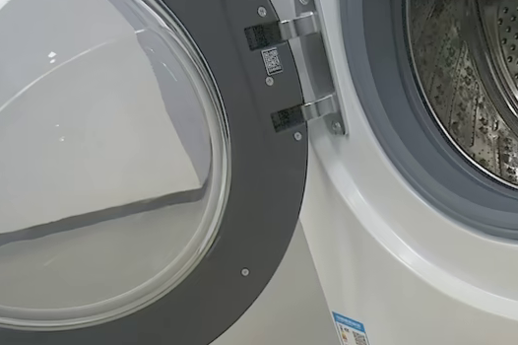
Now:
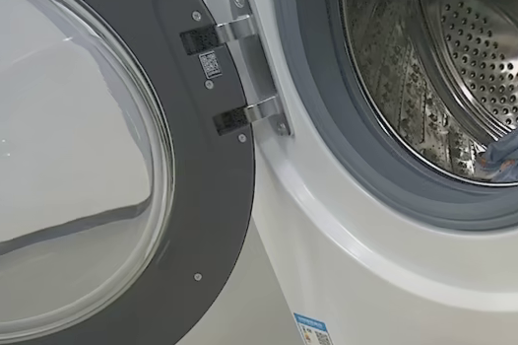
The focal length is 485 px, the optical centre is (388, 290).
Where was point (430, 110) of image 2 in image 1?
[481, 114]
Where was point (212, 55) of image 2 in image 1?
[274, 52]
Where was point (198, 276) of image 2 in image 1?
[245, 271]
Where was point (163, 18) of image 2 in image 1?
[230, 12]
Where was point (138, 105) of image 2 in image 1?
[199, 99]
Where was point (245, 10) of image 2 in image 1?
[309, 7]
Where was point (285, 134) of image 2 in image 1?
[339, 133]
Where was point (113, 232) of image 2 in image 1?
[167, 223]
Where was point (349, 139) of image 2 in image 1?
[403, 141]
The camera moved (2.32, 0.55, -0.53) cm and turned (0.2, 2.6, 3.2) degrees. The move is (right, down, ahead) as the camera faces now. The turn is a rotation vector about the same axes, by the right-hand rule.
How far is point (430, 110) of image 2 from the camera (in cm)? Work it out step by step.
Same point in image 1: (481, 114)
Lens distortion: small
Corrected for the turn = (481, 114) rotated by (-0.2, -2.6, -3.2) degrees = (448, 113)
Disparity in x = 448 - 430 = 18 px
Pixels from centre = 448 - 388 = 60 px
Depth = (focal length × move right - pixels from centre × move ahead) / disparity = (485 × 2.32 - 60 × (-0.53)) / 18 = (1125.2 - (-31.8)) / 18 = 1157 / 18 = 64.3 cm
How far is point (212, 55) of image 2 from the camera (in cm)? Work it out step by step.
Same point in image 1: (274, 52)
Lens distortion: small
Corrected for the turn = (274, 52) rotated by (-0.2, -2.6, -3.2) degrees = (237, 59)
Disparity in x = 237 - 212 = 25 px
Pixels from centre = 237 - 388 = -151 px
Depth = (focal length × move right - pixels from centre × move ahead) / disparity = (485 × 2.32 - (-151) × (-0.53)) / 25 = (1125.2 - 80.03) / 25 = 1045.17 / 25 = 41.8 cm
